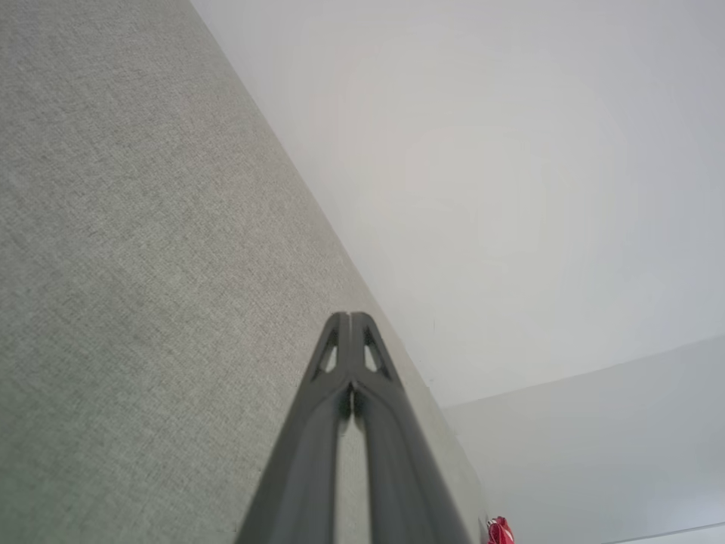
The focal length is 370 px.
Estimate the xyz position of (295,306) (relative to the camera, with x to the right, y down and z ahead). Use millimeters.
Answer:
(-47, 24, 259)

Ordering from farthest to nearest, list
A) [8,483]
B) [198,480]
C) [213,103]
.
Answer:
[213,103]
[198,480]
[8,483]

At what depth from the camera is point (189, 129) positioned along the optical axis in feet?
0.76

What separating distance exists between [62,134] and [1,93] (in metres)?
0.03

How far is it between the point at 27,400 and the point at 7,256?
5.0 centimetres

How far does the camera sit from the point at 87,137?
165mm

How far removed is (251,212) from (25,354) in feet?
0.51

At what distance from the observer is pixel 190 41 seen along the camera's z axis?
0.903ft

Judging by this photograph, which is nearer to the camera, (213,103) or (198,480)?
(198,480)

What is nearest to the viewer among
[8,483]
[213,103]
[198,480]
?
[8,483]

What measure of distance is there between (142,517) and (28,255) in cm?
10.6

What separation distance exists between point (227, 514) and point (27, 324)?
0.371ft

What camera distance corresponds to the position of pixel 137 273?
16.4 centimetres

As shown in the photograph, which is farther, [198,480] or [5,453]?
[198,480]

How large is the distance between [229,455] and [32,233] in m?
0.12

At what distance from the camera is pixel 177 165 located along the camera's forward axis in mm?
209

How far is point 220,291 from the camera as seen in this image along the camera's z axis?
0.20 meters

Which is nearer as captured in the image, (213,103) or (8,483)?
(8,483)

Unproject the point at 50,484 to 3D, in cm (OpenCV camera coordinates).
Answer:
(-10.1, 7.0, 11.5)

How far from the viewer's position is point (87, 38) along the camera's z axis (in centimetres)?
18.5

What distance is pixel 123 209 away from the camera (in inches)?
6.64

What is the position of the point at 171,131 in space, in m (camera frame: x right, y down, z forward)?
(-0.115, -0.085, 0.216)

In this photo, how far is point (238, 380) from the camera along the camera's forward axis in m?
0.19
